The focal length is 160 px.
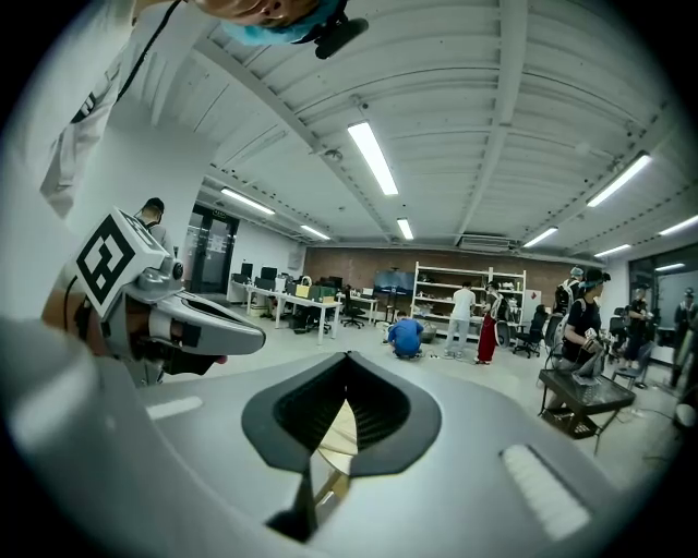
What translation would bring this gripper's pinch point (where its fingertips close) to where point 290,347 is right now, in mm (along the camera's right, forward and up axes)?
(-988, 2433, -1234)

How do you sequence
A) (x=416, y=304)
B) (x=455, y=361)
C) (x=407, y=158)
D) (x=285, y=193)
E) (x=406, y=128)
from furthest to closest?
(x=416, y=304) > (x=285, y=193) > (x=455, y=361) > (x=407, y=158) > (x=406, y=128)

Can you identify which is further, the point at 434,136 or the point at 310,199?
the point at 310,199

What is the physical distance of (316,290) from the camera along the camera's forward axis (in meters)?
2.914

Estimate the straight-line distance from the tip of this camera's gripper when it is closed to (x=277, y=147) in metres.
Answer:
2.659

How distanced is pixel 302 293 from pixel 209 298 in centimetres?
318.3

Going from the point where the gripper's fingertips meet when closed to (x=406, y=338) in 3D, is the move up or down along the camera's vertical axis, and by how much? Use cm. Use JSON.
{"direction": "down", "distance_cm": 106.0}

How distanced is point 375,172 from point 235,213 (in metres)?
4.007

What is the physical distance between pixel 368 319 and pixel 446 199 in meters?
4.213

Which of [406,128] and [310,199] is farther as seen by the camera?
[310,199]

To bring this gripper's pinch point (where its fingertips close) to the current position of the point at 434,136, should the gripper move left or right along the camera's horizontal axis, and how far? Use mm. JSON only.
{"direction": "right", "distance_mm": 964}

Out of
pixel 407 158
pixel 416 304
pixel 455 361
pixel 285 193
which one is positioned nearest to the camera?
pixel 407 158

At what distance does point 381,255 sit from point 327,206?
2597 millimetres

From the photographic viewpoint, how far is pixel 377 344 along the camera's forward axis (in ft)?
10.470

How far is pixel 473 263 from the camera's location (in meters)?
4.170

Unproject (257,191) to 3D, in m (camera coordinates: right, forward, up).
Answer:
(-1.949, 3.023, 1.707)

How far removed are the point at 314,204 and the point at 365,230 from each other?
1930mm

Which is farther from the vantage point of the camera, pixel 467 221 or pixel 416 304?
pixel 416 304

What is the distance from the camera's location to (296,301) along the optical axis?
9.926ft

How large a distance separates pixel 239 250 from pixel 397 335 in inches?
197.41

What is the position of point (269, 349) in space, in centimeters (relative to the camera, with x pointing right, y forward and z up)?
(-126.6, 231.5, -124.6)

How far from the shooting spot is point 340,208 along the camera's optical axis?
369.4 centimetres

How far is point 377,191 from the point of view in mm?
2784

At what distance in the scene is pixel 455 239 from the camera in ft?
13.806

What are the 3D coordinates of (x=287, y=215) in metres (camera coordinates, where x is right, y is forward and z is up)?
(-1.562, 3.863, 1.413)

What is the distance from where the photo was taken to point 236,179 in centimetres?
253.5

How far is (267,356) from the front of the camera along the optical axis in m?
2.067
